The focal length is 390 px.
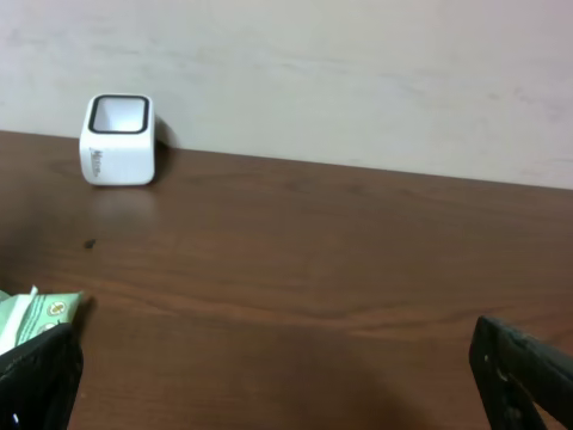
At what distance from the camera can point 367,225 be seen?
472 mm

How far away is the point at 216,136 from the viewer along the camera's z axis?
23.71 inches

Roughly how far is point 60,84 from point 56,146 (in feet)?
0.307

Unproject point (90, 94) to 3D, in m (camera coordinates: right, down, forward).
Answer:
(-0.299, -0.183, 0.573)

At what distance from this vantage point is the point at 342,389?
0.276 metres

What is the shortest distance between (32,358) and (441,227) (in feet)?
1.565

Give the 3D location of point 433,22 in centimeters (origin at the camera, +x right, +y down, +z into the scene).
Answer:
(19.3, -25.3, 51.4)

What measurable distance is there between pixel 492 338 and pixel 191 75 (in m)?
0.552

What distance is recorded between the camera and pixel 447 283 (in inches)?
15.49

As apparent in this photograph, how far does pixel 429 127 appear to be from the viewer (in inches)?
23.07

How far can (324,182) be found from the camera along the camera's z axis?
0.562 m

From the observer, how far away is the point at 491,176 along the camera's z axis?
2.050ft

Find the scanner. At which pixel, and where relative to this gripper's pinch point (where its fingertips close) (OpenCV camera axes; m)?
[118, 139], offset (-0.200, -0.127, 0.366)

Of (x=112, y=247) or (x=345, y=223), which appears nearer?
(x=112, y=247)

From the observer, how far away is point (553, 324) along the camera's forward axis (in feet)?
1.181

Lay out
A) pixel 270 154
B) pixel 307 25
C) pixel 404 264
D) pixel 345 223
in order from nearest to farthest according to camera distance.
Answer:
pixel 404 264 → pixel 345 223 → pixel 307 25 → pixel 270 154

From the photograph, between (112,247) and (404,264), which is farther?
(404,264)

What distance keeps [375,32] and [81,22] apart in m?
0.404
